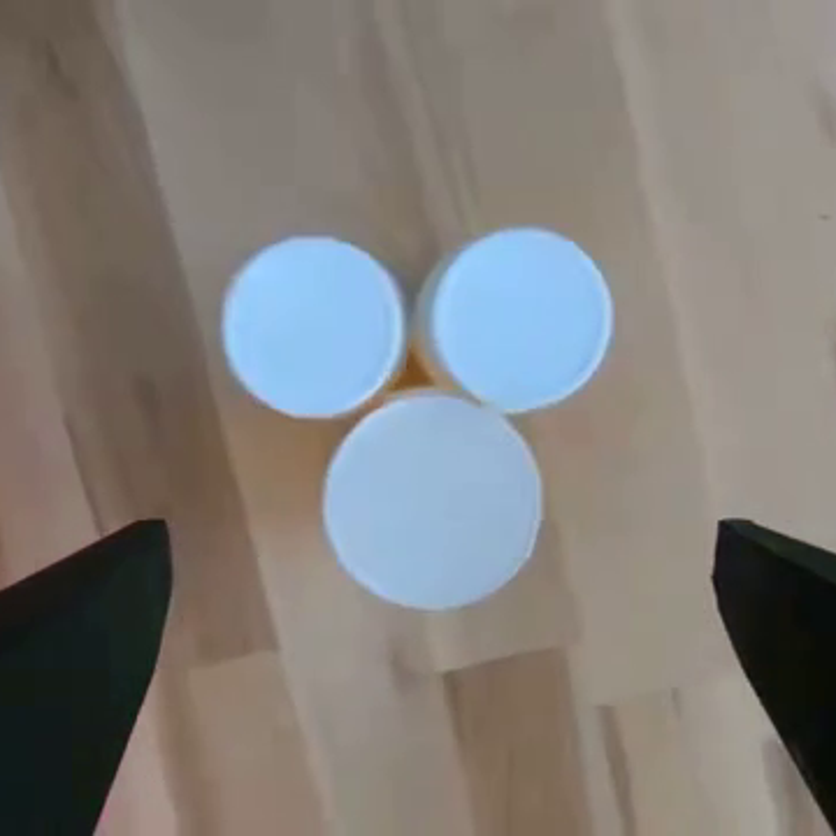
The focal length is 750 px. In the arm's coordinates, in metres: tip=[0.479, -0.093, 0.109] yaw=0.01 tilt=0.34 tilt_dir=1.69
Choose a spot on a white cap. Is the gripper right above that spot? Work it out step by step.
White cap: pixel (433, 474)
Spot straight below the gripper: (441, 505)
Offset right in the image ≈ -0.002 m
Offset up in the image ≈ 0.006 m
Image right, in the arm's axes = (cos(yaw), sin(yaw)) = (cos(0.01), sin(0.01)) = (1.000, 0.010)
Image up, in the arm's axes = (-sin(yaw), cos(yaw)) = (-0.010, 1.000)
Move = offset right × image right + offset up × image up = -0.002 × (1.000, 0.010) + 0.006 × (-0.010, 1.000) = (-0.002, 0.006) m
Goal = tip + move = (0.479, -0.093) + (-0.002, 0.006) = (0.477, -0.087) m
Distance to move = √((-0.002)² + 0.006²) = 0.006 m
Lined up (within 0.02 m)? 0.006 < 0.02, so yes
